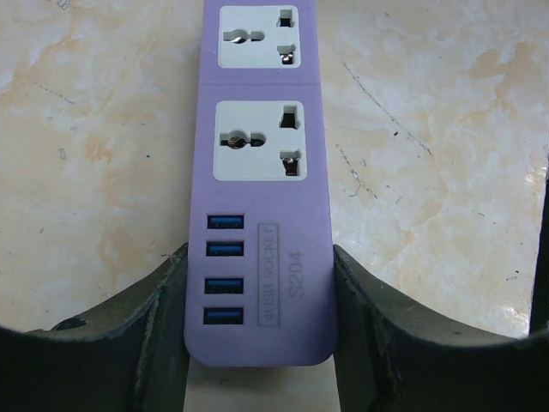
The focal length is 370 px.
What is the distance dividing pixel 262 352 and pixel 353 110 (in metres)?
0.129

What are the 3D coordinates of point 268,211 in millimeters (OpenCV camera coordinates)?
(-2, 2, 127)

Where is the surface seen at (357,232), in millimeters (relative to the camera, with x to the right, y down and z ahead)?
(37, 12, 169)

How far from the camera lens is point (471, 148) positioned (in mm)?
193

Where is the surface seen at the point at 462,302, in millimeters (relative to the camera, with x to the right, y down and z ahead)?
(83, 43, 166)

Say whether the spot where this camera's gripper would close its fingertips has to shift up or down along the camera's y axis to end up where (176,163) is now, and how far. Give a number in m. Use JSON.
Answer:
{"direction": "up", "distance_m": 0.038}

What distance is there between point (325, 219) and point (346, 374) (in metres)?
0.051

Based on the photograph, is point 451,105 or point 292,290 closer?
point 292,290

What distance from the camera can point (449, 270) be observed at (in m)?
0.169

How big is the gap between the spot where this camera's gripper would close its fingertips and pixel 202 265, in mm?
34

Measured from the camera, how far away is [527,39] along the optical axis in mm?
226

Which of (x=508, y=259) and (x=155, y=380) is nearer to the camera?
(x=155, y=380)

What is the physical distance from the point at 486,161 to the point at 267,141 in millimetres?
125

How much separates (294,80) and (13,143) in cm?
12.5

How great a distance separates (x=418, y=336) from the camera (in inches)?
2.57

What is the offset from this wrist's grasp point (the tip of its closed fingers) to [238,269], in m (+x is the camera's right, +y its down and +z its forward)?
(-0.007, 0.001, -0.029)

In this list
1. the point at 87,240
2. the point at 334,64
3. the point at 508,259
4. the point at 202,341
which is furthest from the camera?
the point at 334,64

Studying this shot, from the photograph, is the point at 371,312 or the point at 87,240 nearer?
the point at 371,312

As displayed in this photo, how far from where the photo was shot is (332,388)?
146 mm

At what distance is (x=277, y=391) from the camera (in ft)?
0.467

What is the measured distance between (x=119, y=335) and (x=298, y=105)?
4.10 inches

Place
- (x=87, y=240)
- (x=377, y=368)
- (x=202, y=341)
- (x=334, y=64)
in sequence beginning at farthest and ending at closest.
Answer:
(x=334, y=64), (x=87, y=240), (x=202, y=341), (x=377, y=368)

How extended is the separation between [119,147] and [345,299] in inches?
4.62

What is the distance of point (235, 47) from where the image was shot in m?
0.150

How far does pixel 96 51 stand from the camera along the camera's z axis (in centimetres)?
17.8

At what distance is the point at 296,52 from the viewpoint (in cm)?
15.1

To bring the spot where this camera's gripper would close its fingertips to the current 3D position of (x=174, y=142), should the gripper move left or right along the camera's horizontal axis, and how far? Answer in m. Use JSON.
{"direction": "left", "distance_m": 0.041}
